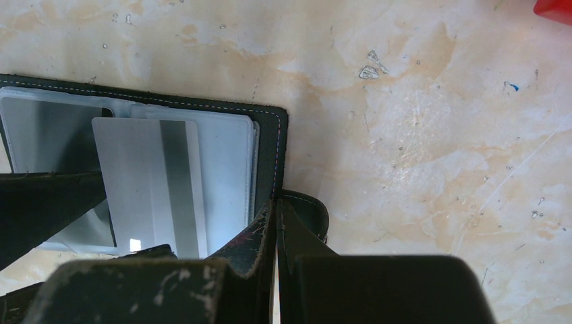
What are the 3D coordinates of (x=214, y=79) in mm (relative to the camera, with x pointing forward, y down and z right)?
(138, -40, -34)

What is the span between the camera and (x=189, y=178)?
0.483 feet

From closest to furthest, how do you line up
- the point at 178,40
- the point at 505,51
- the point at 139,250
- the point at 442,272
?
the point at 442,272
the point at 505,51
the point at 178,40
the point at 139,250

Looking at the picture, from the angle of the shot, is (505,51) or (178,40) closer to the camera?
(505,51)

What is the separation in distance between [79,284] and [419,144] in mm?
132

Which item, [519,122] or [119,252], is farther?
[119,252]

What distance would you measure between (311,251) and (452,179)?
0.291 ft

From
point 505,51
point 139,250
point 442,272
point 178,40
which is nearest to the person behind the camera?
point 442,272

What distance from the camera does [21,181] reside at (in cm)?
12.6

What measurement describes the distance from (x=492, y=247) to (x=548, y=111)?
0.221 feet

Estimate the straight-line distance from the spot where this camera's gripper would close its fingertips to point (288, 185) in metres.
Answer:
0.011

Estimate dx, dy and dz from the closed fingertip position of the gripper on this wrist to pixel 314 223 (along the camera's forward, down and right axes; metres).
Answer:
(0.002, 0.010, 0.019)

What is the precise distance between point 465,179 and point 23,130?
225 mm

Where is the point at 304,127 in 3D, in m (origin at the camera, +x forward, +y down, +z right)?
(0.138, -0.017, 0.009)

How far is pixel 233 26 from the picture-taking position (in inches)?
5.07

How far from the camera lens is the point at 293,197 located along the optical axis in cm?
14.8

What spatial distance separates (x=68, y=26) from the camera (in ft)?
0.464

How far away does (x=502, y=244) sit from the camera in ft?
0.461

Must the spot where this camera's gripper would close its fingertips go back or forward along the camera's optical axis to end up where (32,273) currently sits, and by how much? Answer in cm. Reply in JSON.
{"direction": "forward", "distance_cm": 5.6}

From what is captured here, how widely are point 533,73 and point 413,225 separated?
0.267 ft

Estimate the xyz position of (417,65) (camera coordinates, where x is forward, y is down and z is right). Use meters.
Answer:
(0.121, -0.041, 0.055)

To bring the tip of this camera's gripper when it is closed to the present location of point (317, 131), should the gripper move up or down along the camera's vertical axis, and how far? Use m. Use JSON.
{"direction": "up", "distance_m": 0.036}

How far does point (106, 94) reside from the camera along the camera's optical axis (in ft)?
0.482

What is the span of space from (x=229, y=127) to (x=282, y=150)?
1.05 inches

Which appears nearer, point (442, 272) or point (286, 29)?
point (442, 272)

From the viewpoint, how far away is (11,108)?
0.151 metres

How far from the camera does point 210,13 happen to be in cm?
12.9
